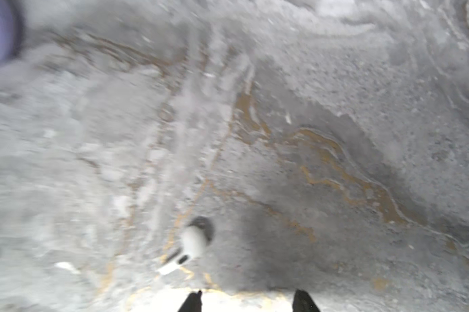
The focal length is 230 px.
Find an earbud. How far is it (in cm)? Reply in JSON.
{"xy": [193, 243], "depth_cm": 13.8}
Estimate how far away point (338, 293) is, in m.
0.14
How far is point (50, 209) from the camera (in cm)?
14.1
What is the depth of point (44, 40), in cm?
14.7
